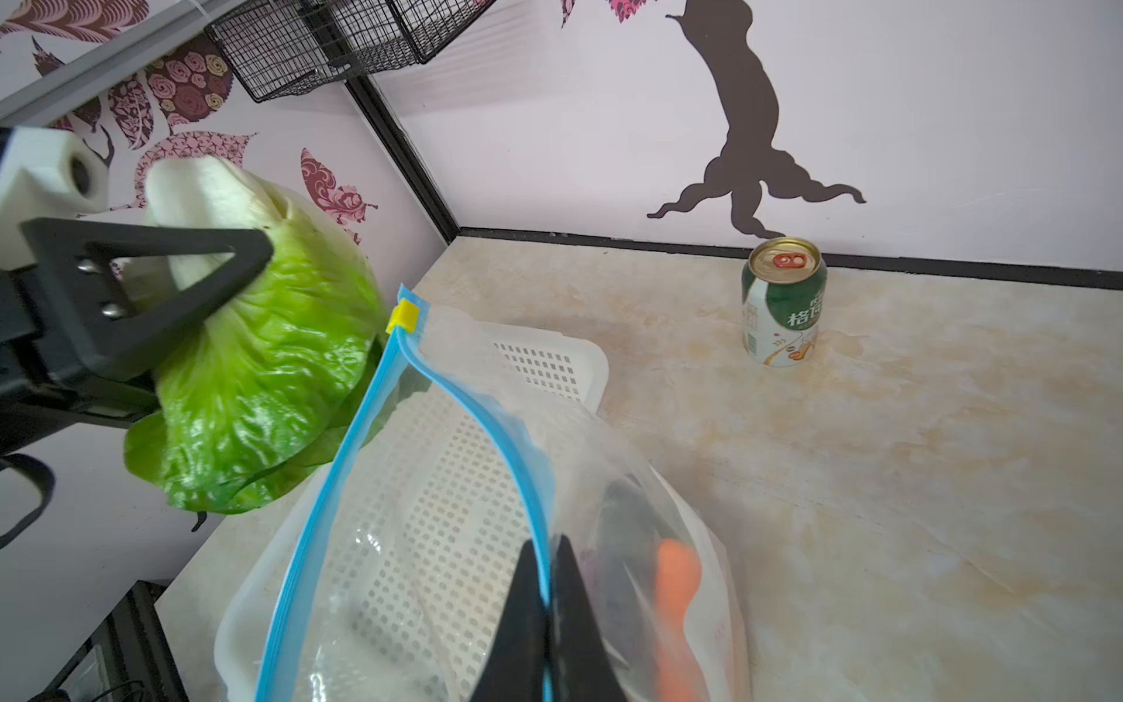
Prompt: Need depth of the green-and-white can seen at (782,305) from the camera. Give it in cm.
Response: 33.7 cm.

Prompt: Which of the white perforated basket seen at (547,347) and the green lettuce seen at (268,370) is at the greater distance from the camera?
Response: The white perforated basket.

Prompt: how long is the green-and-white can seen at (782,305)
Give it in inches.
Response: 4.6 in.

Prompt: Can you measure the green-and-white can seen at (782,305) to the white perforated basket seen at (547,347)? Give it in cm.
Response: 21.5 cm.

